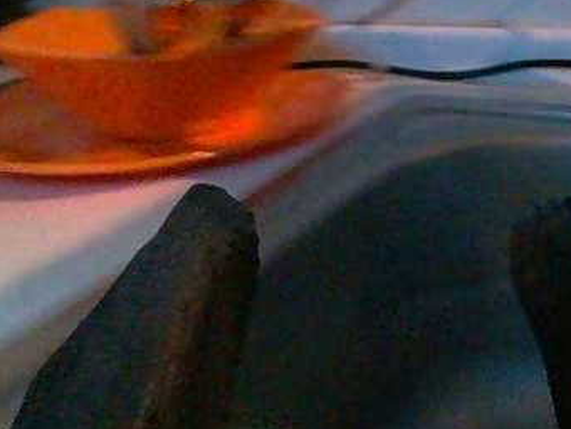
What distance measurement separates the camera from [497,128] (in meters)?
0.364

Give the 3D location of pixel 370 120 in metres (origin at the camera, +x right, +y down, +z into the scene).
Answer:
(0.050, -0.055, 0.388)

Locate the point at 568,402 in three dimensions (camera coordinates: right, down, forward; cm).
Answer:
(3.7, 2.4, 8.6)

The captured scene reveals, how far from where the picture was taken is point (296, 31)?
335 mm

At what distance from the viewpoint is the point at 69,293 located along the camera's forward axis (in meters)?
0.235

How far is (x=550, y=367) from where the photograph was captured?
3.67 inches

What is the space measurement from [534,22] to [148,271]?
414 mm

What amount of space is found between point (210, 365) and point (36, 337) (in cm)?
14.9

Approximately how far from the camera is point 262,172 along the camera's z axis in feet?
1.071

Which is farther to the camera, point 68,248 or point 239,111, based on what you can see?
point 239,111

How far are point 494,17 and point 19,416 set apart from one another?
0.434 meters

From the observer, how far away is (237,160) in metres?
0.342

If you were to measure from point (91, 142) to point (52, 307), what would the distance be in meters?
0.159

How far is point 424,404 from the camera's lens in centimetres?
35.9

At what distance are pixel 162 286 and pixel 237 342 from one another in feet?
0.052

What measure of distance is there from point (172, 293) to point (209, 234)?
0.045 feet

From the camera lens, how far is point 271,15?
0.409 m

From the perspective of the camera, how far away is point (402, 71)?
461 mm

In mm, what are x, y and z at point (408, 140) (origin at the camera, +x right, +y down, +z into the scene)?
(67, -40, 358)
